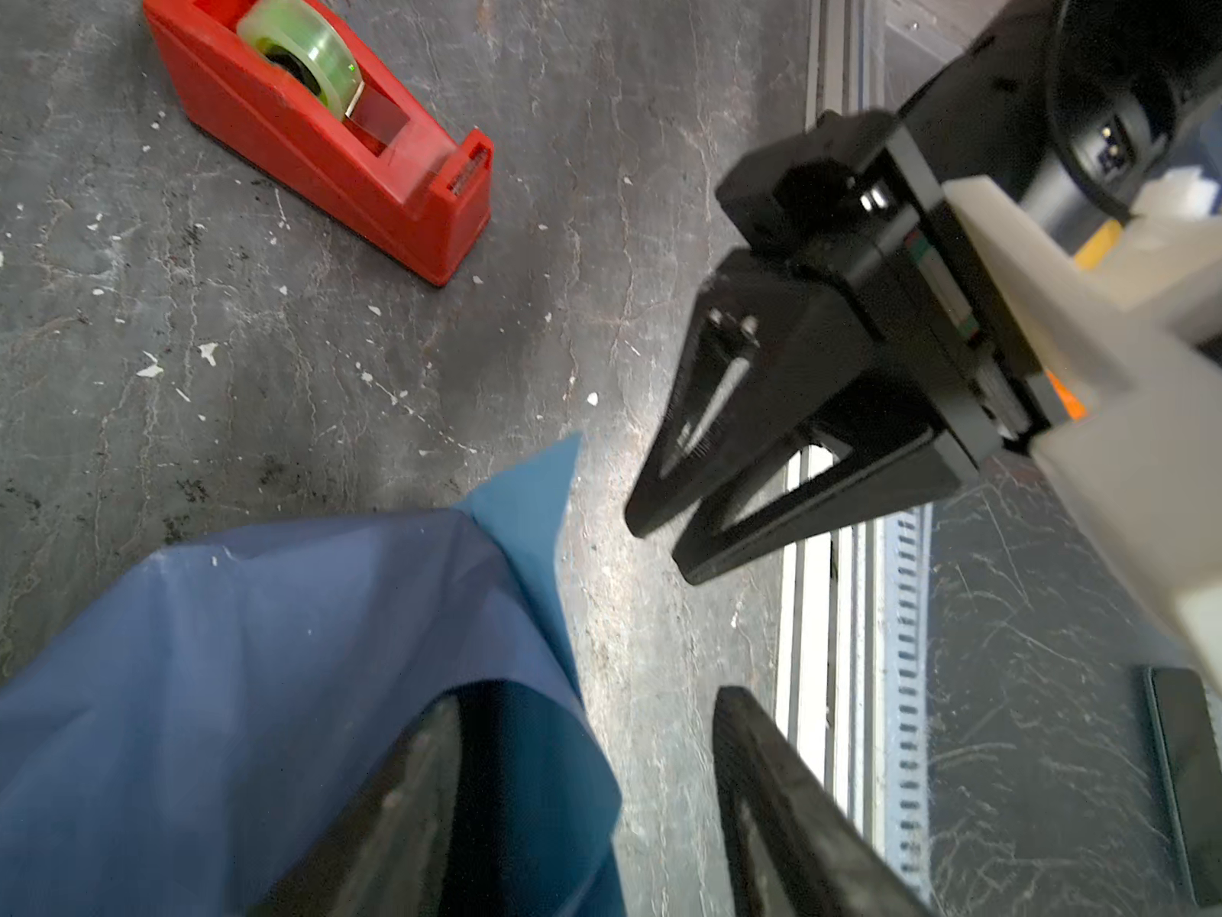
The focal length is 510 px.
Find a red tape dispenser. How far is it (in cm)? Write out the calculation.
Location: (280, 81)
Edges: (273, 175), (362, 42)
Apparent span = √((362 - 273)² + (175 - 42)²) = 160 px
Actual span ≈ 7.7 cm
Depth = focal length · actual span / apparent span = 510 · 7.7 / 160 = 24.5 cm
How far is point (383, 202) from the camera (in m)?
0.258
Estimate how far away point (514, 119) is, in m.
0.349
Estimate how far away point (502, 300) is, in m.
0.316
